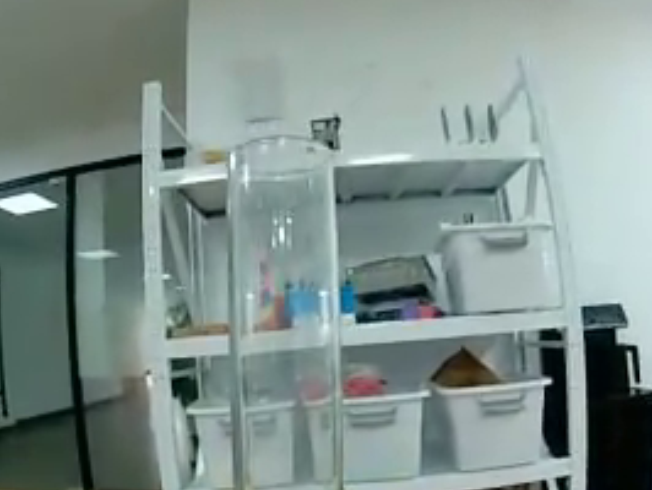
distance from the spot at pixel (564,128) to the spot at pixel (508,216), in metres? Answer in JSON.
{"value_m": 0.475}
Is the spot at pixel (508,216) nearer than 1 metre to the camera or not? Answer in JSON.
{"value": false}
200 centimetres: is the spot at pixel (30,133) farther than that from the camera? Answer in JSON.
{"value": true}
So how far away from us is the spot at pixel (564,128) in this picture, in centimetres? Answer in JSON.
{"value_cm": 188.4}
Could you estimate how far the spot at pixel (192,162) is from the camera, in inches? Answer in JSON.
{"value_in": 57.7}
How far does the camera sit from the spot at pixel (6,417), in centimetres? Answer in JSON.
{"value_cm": 304.0}
